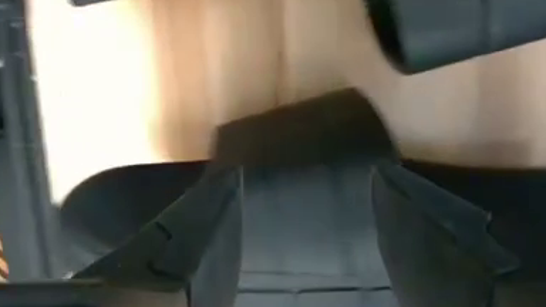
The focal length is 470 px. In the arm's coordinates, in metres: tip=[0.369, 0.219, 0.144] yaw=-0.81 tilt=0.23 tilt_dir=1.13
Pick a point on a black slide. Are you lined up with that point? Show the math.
Black slide: pixel (304, 201)
Spot straight below the gripper: (316, 110)
Gap right in the picture ≈ -0.004 m
Gap up in the picture ≈ -0.026 m
Picture right, in the arm's axes = (cos(yaw), sin(yaw)) = (cos(-0.81), sin(-0.81)) = (0.689, -0.724)
Picture up, in the arm's axes = (-sin(yaw), cos(yaw)) = (0.724, 0.689)
Move = gap right * picture right + gap up * picture up = -0.004 * (0.689, -0.724) + (-0.026) * (0.724, 0.689) = (-0.022, -0.015) m
New position = tip + move = (0.369, 0.219) + (-0.022, -0.015) = (0.347, 0.204) m
Distance to move = sqrt((-0.022)^2 + (-0.015)^2) = 0.027 m
Lined up (within 0.02 m)? 0.027 >= 0.02, so no
